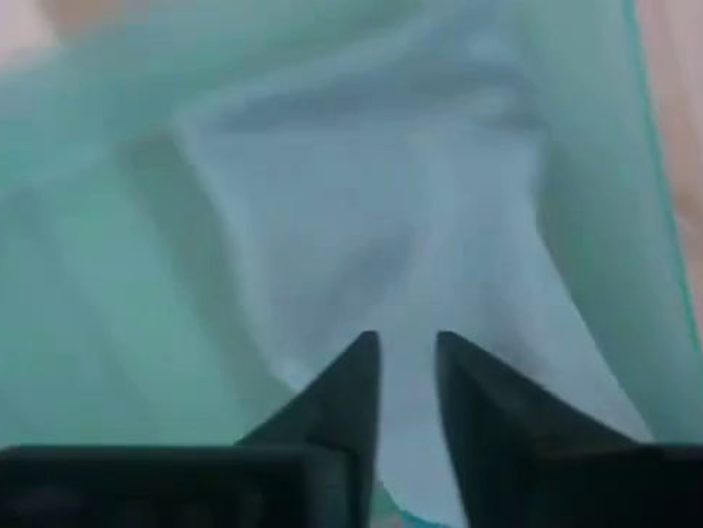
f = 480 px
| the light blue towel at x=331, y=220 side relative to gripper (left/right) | left |
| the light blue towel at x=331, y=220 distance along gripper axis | 58 mm |
